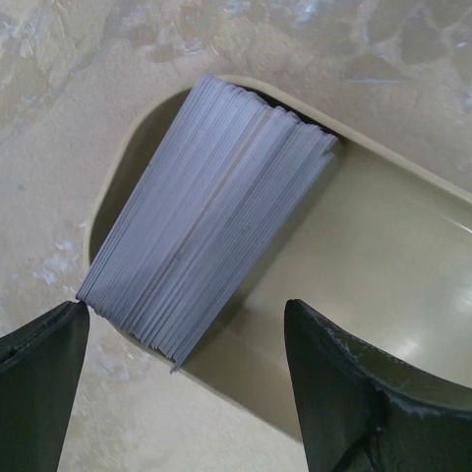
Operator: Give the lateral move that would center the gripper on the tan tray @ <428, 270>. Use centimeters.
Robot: Something like 9.5 centimeters to the right.
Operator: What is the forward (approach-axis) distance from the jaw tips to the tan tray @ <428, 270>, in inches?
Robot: Looks like 0.8 inches.
